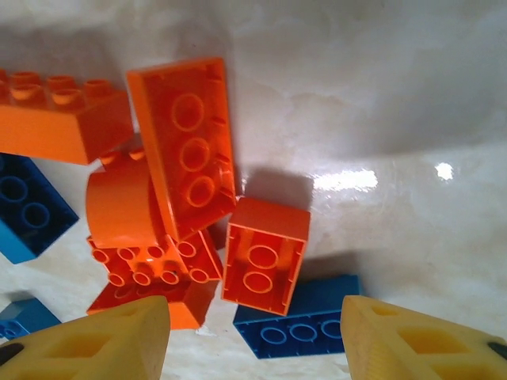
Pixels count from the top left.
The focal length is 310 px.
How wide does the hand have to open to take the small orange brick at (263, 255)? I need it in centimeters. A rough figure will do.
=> 3 cm
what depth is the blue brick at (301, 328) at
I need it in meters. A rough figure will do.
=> 0.15 m
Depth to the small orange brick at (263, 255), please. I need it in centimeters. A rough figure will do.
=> 13 cm
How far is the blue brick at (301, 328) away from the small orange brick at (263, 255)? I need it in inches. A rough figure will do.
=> 2 in
